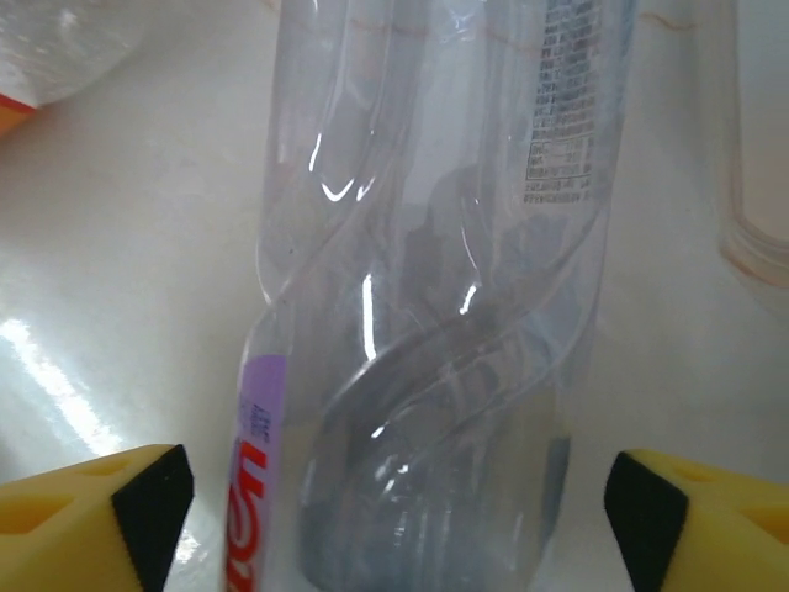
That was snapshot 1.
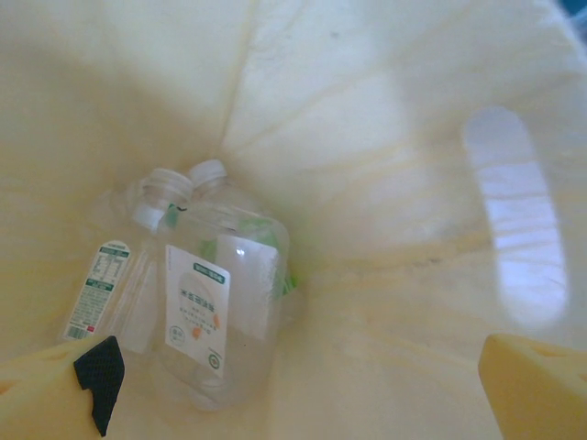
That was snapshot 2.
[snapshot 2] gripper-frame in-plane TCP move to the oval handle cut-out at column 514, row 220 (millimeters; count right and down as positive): [+87, -9]
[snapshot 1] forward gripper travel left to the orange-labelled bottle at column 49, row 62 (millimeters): 45
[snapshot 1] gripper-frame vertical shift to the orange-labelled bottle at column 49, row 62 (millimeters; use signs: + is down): -71
